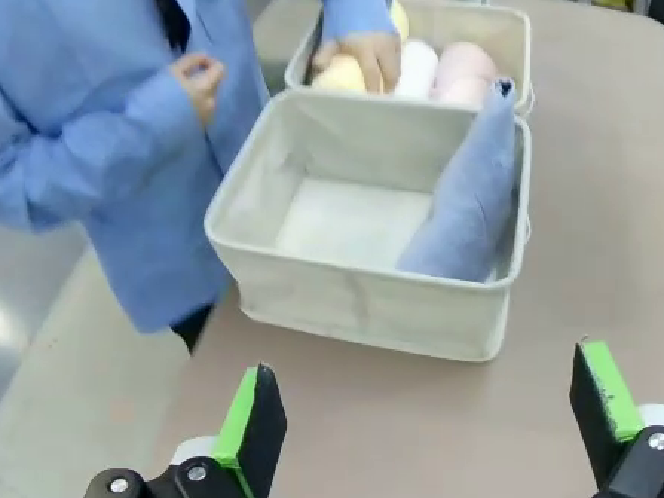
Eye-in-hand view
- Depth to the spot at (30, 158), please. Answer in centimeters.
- 50.6 cm
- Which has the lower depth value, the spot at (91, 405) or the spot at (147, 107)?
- the spot at (147, 107)
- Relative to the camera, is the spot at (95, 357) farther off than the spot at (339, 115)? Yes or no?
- yes
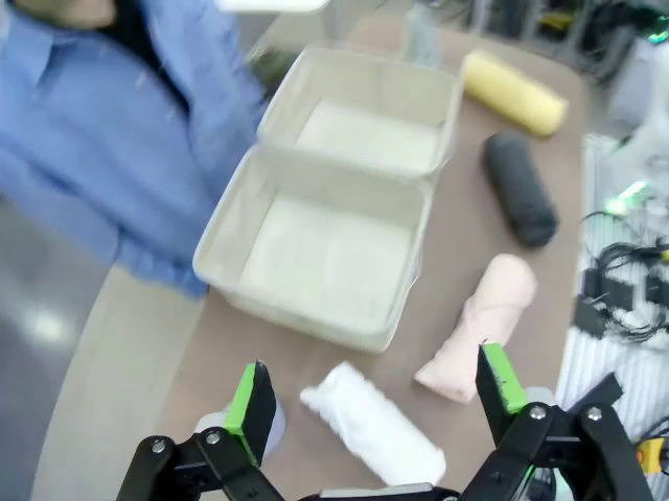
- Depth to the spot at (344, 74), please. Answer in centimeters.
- 64.3 cm
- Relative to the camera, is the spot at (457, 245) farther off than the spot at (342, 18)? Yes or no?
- no
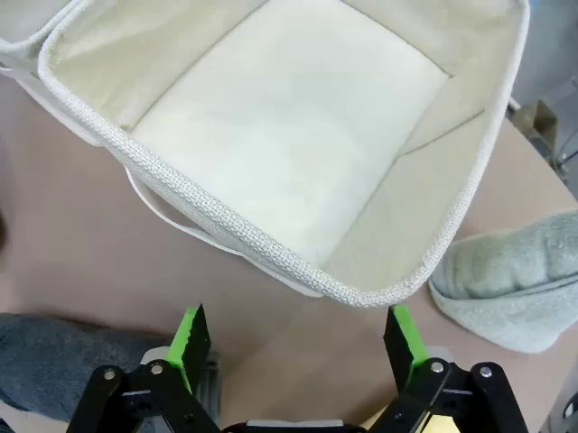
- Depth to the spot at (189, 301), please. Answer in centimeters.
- 24.1 cm
